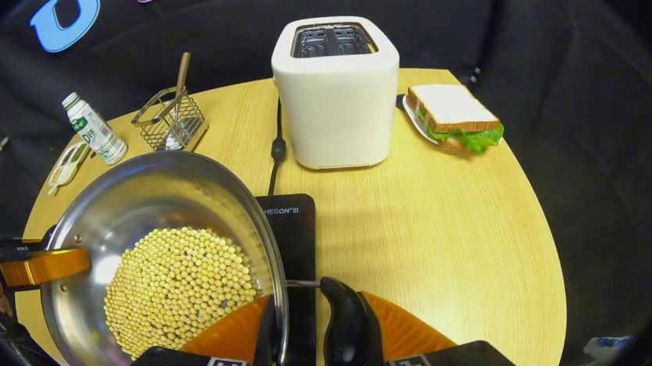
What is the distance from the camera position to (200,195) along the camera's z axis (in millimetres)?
196

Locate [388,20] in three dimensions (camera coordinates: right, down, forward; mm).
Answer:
(171, -484, 519)

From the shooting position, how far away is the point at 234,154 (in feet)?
1.218

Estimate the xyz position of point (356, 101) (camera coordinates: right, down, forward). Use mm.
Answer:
(29, -86, 224)

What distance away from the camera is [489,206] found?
26.0 centimetres

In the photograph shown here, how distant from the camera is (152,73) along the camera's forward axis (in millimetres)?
533

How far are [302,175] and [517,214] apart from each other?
28.6 centimetres

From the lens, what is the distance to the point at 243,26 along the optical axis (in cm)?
49.1

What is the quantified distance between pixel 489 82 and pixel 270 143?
74.8 cm

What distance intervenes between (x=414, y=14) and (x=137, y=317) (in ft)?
2.786

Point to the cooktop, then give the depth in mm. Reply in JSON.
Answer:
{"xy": [291, 244], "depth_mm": 213}

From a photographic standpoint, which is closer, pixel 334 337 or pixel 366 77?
pixel 334 337

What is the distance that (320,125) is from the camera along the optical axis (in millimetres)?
250

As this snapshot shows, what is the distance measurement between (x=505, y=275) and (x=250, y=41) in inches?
28.64

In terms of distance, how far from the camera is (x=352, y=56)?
19.5cm

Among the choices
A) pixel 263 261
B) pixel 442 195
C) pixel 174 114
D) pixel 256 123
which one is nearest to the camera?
pixel 263 261

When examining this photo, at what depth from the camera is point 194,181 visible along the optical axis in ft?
0.622

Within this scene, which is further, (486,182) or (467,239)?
(486,182)
